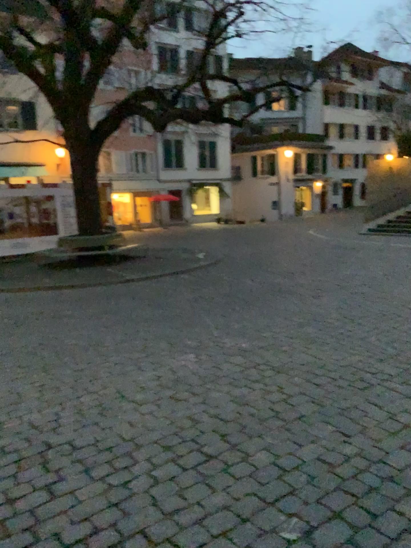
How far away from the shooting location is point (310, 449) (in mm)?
2516

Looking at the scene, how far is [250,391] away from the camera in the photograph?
335 cm

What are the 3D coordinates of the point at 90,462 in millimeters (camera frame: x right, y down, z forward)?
(-632, 1072, 2523)

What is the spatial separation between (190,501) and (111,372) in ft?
6.41

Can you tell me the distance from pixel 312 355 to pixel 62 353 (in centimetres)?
245

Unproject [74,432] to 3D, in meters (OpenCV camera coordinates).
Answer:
(-0.82, 1.04, 2.88)

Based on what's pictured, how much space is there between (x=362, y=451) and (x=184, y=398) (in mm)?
1295

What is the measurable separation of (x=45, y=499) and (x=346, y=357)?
268 centimetres

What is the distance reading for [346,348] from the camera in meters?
4.20

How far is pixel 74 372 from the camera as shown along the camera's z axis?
399 cm

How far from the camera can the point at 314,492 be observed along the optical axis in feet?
7.05

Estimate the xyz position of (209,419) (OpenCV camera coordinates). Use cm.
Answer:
(3, 97, 294)

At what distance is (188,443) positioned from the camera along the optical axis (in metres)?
2.65

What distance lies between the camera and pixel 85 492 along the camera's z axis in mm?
2258

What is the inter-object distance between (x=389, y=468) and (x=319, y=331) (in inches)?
99.5

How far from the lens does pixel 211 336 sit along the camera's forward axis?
493cm

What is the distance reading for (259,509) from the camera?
2.06 meters
